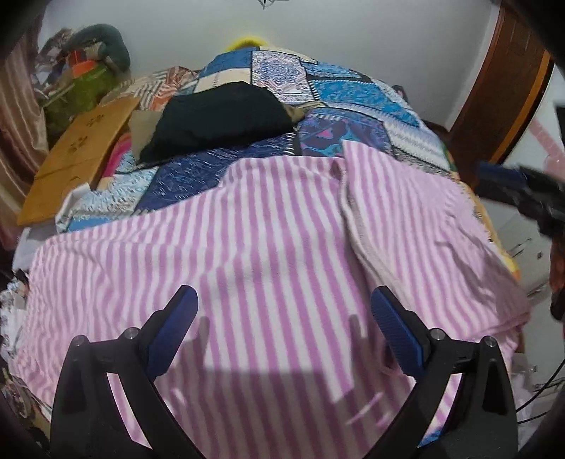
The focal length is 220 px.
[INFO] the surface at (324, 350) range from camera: 12.6 centimetres
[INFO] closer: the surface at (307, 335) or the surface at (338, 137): The surface at (307, 335)
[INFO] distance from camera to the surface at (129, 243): 15.8 centimetres
